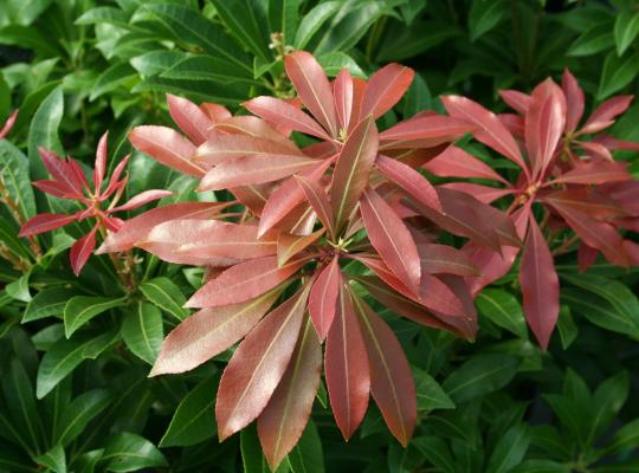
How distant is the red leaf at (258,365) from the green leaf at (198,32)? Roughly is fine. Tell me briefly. About 28 cm apart.
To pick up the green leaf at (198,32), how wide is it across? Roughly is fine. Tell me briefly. Approximately 2 cm.
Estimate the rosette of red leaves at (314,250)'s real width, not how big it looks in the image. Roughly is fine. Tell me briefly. About 19 cm, judging by the image.
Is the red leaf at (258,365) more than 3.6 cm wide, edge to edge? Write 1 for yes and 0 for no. 0
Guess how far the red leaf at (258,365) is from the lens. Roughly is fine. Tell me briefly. Close to 56 cm.
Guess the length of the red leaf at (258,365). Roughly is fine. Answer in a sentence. I'd put the red leaf at (258,365) at 8 cm.
